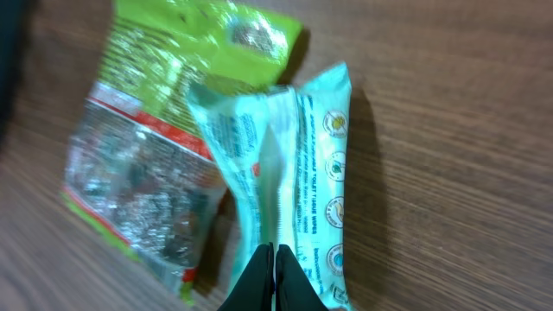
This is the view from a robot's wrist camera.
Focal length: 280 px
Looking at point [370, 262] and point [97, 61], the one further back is point [97, 61].
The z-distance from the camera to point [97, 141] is 0.185 m.
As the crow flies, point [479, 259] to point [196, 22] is 0.196 m.
